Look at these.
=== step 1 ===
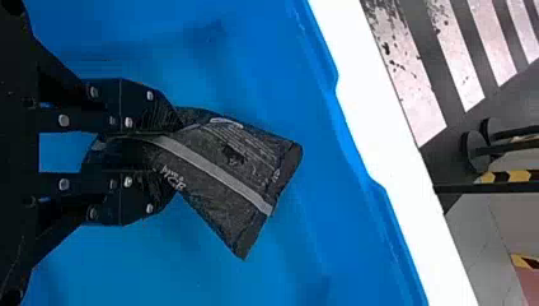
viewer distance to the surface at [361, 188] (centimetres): 20
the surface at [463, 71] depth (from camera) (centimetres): 211
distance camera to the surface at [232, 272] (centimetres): 22
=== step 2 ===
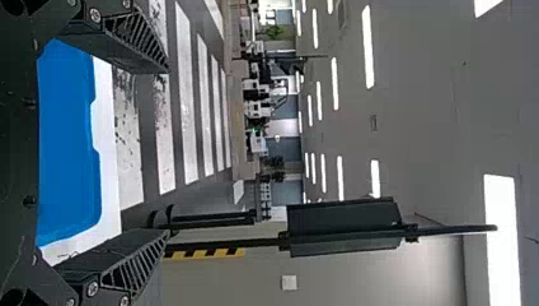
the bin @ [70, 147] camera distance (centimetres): 43
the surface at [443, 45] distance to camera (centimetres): 253
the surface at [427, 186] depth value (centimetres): 292
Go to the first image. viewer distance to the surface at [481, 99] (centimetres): 220
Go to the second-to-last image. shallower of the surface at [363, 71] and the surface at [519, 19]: surface at [363, 71]
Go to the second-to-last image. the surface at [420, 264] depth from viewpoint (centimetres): 32
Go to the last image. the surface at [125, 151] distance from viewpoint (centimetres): 204
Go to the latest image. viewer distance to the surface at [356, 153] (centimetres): 533
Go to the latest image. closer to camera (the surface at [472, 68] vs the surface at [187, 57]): surface at [472, 68]
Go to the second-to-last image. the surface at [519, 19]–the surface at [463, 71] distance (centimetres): 164
